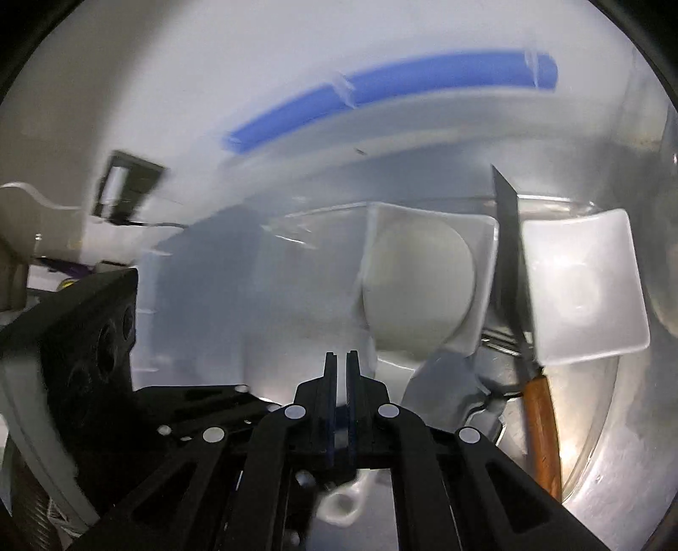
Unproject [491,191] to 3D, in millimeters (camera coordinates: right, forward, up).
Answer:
(131, 183, 82)

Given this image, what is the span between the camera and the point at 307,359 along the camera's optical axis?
0.286 m

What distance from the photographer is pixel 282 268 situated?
1.048 feet

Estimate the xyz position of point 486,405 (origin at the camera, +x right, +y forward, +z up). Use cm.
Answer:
(12.4, 17.7, -9.9)

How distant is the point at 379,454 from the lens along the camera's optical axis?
0.208 feet

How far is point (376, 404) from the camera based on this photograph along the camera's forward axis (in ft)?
0.282

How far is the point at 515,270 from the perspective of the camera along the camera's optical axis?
0.169 metres

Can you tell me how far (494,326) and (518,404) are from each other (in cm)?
7.3

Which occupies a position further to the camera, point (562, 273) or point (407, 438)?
point (562, 273)

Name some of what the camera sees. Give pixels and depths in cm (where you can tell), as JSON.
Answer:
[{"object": "white measuring scoop", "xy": [418, 293]}, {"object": "knife", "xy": [511, 237], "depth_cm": 16.8}]

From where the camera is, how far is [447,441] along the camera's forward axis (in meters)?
0.066

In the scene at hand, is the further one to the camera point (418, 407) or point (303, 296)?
point (303, 296)

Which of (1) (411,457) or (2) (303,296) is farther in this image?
(2) (303,296)

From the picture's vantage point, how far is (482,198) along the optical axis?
0.618 feet

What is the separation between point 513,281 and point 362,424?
16.6 cm

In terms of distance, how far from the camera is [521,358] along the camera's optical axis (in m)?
0.166

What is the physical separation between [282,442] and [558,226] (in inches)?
8.62

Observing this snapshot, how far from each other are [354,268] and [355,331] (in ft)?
0.206
